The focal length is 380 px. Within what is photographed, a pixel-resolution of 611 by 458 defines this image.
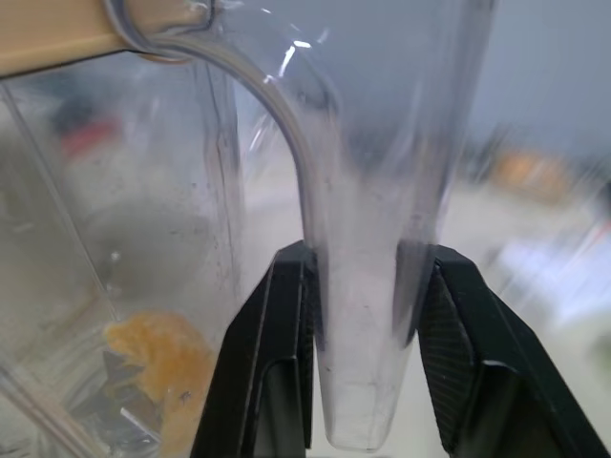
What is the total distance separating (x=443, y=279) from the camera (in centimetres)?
7.2

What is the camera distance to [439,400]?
72mm

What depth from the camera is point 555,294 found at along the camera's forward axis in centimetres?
33.9

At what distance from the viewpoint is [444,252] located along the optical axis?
80 mm

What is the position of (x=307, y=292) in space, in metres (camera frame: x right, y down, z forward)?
(0.001, 0.012, 0.074)

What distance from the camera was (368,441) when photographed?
0.11 meters

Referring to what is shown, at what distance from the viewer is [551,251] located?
0.39 m

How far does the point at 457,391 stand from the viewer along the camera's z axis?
0.06 meters

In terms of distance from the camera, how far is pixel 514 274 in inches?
13.91

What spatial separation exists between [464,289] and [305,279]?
30 millimetres

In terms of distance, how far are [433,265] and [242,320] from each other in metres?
0.04

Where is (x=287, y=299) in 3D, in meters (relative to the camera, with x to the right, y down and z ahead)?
(-0.002, 0.013, 0.069)

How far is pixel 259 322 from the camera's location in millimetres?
65

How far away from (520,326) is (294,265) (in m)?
0.04

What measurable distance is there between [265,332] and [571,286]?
1.271 ft

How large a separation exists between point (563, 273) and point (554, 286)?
0.03 m

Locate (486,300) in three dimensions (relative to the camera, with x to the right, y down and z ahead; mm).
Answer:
(34, 13, 68)
